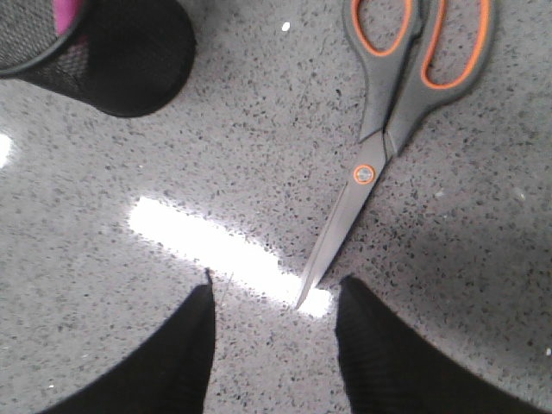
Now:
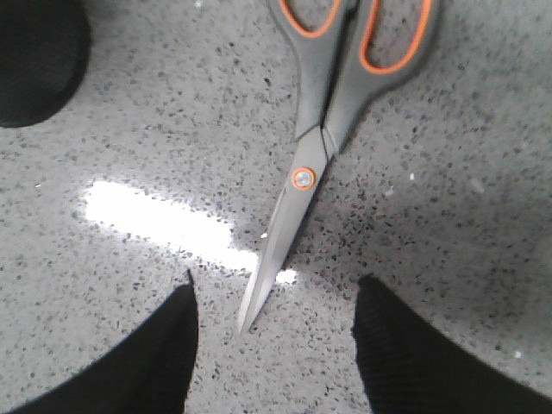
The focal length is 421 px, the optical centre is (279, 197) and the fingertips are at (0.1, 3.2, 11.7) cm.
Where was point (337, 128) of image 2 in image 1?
[397, 133]
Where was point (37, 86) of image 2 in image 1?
[150, 85]
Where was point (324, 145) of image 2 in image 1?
[385, 147]
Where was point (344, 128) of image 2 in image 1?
[403, 134]
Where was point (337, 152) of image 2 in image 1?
[396, 154]
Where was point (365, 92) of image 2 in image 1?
[424, 104]
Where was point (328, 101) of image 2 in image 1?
[391, 109]
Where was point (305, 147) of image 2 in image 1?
[368, 148]
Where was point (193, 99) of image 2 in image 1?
[275, 103]
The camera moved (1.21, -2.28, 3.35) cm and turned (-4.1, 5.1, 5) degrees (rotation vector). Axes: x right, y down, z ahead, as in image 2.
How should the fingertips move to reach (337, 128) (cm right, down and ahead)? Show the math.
Match in image 1: (397, 133)
Lens distortion: small
Corrected for the turn = (397, 133) rotated by (4.1, -5.1, -5) degrees = (352, 95)
Parallax in y = 95 − 128 = -33 px
Pixels from centre = 95 − 197 = -102 px
Depth = (focal length × move down − pixels from centre × move ahead) ÷ parallax = (421 × (-2.28) − (-102) × 3.35) ÷ (-33) = (-959.88 − (-341.7)) ÷ (-33) = -618.18 ÷ (-33) = 18.7 cm
Right of the camera = (x − centre x) × depth ÷ focal length = (337 − 279) × 18.7 ÷ 421 = 2.6 cm
Down from the camera = (y − centre y) × depth ÷ focal length = (128 − 197) × 18.7 ÷ 421 = -3.1 cm
Offset = (right, down, depth) − fingertips = (2.6, -3.1, 18.7) − (0.1, 3.2, 11.7) = (2.5, -6.3, 7.0) cm
Between the fingers? no
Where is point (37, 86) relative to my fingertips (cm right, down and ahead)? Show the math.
Match in image 1: (150, 85)
Lens distortion: small
Corrected for the turn = (150, 85) rotated by (4.1, -5.1, -5) degrees = (93, 62)
Parallax in x = 93 − 37 = 56 px
Pixels from centre = 93 − 279 = -186 px
Depth = (focal length × move right − pixels from centre × move ahead) ÷ parallax = (421 × 1.21 − (-186) × 3.35) ÷ 56 = (509.41 − (-623.1)) ÷ 56 = 1132.51 ÷ 56 = 20.2 cm
Right of the camera = (x − centre x) × depth ÷ focal length = (37 − 279) × 20.2 ÷ 421 = -11.6 cm
Down from the camera = (y − centre y) × depth ÷ focal length = (86 − 197) × 20.2 ÷ 421 = -5.3 cm
Offset = (right, down, depth) − fingertips = (-11.6, -5.3, 20.2) − (0.1, 3.2, 11.7) = (-11.7, -8.5, 8.5) cm
Between the fingers? no
